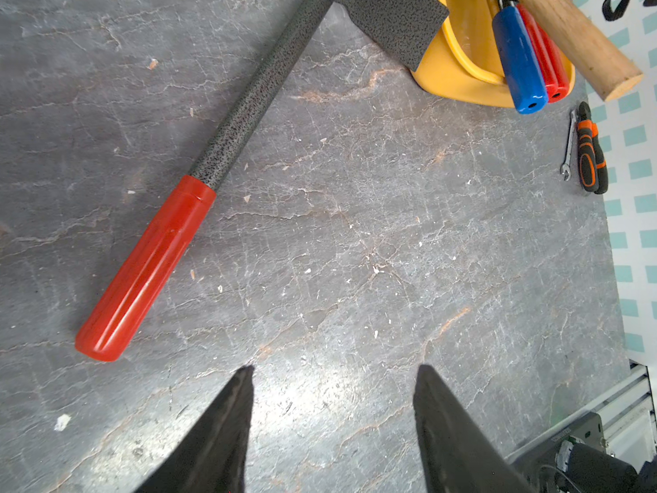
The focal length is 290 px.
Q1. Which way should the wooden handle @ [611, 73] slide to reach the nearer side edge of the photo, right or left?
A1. Right.

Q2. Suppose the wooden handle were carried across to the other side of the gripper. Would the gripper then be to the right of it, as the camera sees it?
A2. Yes.

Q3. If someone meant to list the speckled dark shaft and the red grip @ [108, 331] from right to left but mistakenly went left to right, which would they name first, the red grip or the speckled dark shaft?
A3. The red grip.

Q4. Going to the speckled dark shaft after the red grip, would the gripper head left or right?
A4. Right.

